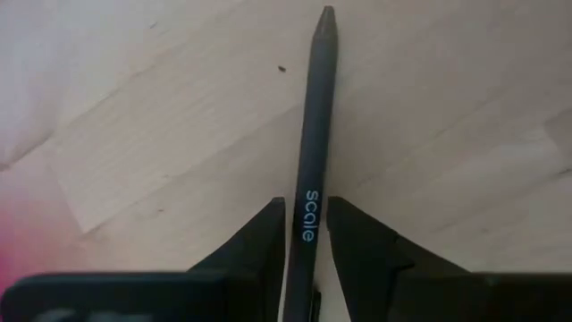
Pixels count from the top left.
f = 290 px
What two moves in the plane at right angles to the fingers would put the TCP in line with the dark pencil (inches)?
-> Left: 0.1 inches / up: 0.7 inches.
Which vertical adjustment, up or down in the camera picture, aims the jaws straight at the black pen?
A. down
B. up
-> B. up
